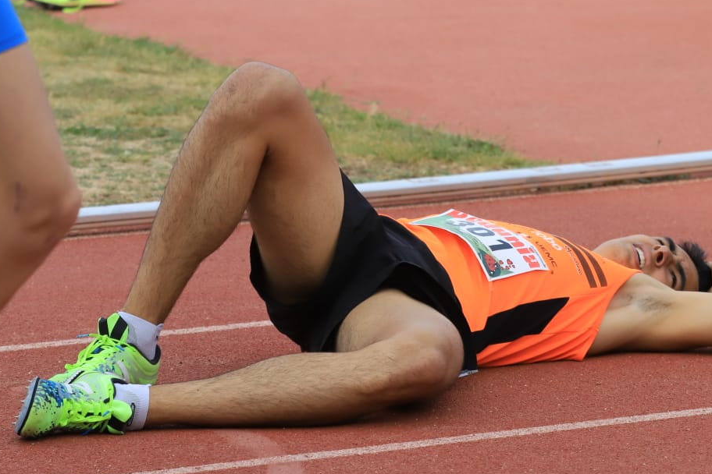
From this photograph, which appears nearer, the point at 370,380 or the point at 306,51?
the point at 370,380

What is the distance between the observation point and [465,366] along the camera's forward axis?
8057mm

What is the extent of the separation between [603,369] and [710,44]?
11.7 m

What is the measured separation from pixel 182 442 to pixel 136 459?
24 cm

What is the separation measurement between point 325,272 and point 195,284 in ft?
8.72

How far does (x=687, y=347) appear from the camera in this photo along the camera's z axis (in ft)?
28.4

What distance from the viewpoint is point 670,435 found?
24.5 ft

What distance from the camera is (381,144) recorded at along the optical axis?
1459 centimetres

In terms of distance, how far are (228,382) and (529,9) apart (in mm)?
15156

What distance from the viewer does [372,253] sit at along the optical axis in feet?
25.1

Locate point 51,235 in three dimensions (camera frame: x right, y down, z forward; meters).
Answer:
(-0.49, 0.00, 5.08)

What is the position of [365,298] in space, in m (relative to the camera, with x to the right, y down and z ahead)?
(0.02, 0.15, 7.59)

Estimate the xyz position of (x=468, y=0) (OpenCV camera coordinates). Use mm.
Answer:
(820, -1736, 23059)

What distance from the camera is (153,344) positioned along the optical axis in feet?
24.9

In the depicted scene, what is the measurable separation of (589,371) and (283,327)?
2.99ft

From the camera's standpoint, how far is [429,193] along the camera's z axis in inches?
485

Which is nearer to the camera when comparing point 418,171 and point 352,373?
point 352,373

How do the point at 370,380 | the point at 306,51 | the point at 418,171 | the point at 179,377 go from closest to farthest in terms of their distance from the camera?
the point at 370,380 → the point at 179,377 → the point at 418,171 → the point at 306,51

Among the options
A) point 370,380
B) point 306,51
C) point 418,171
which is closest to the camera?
point 370,380

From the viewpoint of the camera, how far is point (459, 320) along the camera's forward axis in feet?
25.7

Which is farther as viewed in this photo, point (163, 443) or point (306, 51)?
point (306, 51)

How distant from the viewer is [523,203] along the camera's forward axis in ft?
41.3

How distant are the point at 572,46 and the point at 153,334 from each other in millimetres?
12511
